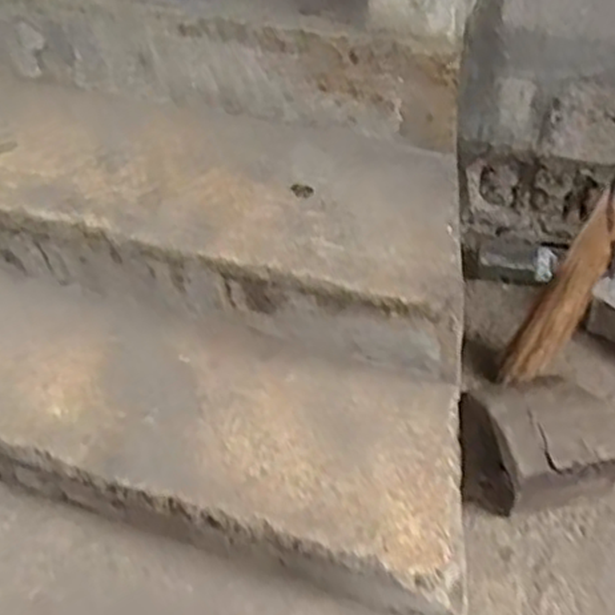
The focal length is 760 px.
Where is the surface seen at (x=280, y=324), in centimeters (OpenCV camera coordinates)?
(-5.0, 3.1, 140.6)

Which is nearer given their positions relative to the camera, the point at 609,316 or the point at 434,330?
the point at 434,330

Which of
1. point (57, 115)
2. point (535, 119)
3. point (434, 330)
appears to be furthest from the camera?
point (57, 115)

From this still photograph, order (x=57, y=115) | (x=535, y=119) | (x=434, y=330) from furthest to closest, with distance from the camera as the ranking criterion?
1. (x=57, y=115)
2. (x=535, y=119)
3. (x=434, y=330)

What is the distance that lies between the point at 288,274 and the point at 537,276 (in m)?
0.613

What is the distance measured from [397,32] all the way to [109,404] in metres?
0.830

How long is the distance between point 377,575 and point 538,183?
87.3 cm

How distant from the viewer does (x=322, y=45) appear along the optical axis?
4.404 feet

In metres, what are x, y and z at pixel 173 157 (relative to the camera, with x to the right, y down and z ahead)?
(-0.258, -0.289, 1.497)

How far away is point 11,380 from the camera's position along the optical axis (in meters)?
1.482

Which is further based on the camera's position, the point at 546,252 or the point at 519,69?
the point at 546,252

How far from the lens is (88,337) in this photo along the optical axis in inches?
59.76

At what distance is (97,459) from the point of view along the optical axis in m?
1.344

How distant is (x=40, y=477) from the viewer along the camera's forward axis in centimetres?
144.9

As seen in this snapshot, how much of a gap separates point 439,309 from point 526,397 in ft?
0.968

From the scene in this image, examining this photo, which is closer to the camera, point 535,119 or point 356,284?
point 356,284

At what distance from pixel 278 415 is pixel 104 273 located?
45.5 cm

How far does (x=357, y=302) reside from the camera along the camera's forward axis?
1.289m

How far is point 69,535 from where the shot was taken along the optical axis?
143.8 cm

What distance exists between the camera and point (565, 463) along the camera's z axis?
119.7 centimetres

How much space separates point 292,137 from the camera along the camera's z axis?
150.2cm

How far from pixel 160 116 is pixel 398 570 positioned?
3.221ft

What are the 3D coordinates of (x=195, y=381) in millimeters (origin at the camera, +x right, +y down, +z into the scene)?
(-208, 138, 1425)
